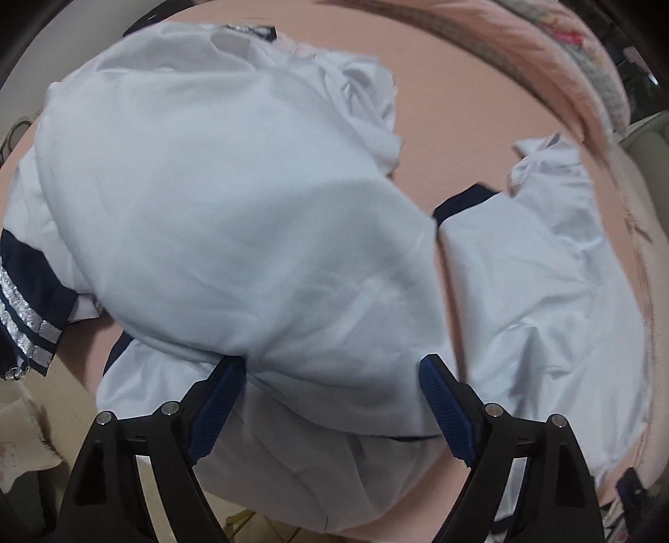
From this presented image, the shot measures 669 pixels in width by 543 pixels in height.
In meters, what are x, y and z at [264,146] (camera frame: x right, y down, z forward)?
(-0.025, -0.052, 0.083)

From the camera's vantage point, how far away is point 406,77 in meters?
0.245

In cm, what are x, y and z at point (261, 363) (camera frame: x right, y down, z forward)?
(-2.8, 3.1, 9.9)

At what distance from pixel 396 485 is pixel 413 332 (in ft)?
0.313

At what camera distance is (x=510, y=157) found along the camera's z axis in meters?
0.223

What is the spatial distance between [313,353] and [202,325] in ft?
0.143

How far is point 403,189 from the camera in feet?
0.591

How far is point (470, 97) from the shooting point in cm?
25.7

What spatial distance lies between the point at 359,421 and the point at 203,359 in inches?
2.99

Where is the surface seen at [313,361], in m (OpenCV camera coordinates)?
(-0.007, 0.029, 0.096)

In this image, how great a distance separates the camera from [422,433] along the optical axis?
11.3cm

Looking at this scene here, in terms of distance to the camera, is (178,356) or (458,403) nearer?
(458,403)

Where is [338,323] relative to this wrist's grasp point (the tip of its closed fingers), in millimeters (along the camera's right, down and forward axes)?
(3, -21, -36)

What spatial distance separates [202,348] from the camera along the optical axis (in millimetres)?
94

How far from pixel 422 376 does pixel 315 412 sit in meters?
0.050

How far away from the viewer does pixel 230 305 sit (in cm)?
8.7

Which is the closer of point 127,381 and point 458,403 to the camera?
point 458,403

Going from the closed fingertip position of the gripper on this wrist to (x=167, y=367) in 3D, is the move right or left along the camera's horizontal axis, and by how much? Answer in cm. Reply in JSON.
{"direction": "left", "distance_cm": 7.7}

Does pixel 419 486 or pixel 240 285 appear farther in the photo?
pixel 419 486

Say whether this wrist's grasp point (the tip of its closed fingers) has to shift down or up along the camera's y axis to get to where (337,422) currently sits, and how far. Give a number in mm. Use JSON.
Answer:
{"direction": "down", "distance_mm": 28}

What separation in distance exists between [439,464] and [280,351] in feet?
0.424

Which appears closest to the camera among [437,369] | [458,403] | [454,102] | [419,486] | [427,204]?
[458,403]

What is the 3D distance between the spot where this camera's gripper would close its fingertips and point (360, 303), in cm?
4.5

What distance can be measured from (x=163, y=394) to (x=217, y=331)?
5.1cm

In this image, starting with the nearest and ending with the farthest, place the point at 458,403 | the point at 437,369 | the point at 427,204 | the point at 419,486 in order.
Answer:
the point at 458,403 → the point at 437,369 → the point at 419,486 → the point at 427,204

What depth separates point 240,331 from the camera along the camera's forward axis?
0.089m

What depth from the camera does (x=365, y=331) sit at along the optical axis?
0.321 ft
